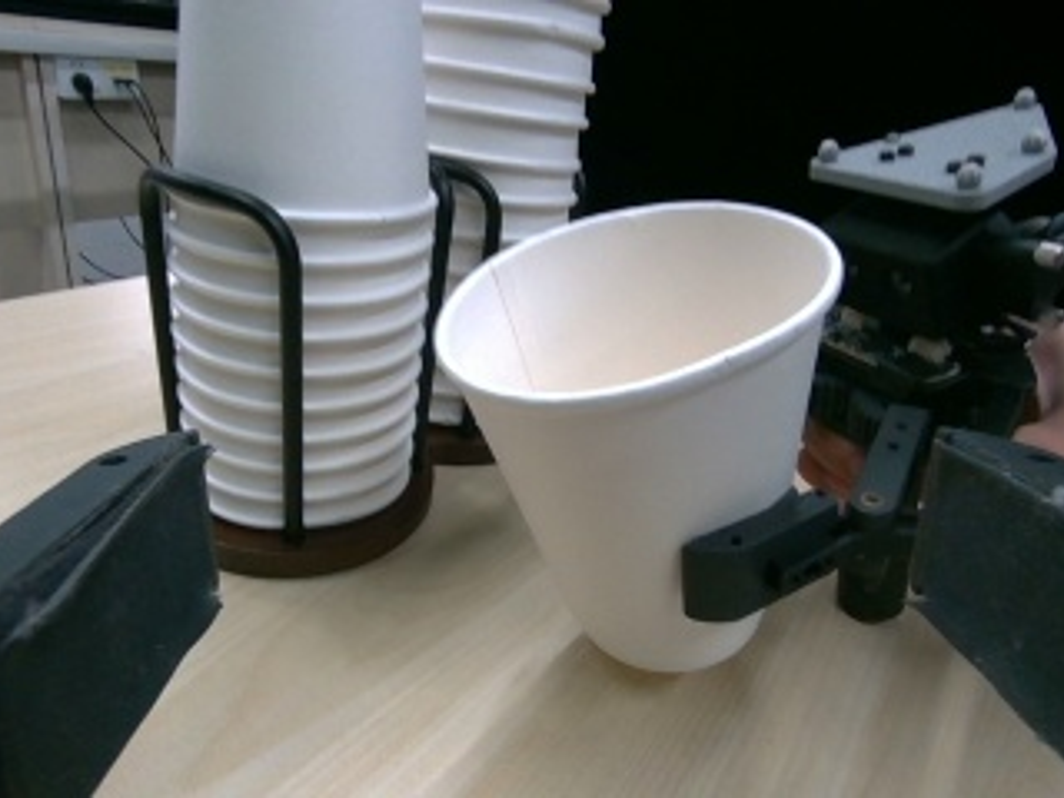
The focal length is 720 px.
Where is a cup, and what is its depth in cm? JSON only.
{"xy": [633, 397], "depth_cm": 14.3}
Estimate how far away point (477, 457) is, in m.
0.326
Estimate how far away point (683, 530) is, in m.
0.167
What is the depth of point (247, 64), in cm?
19.3
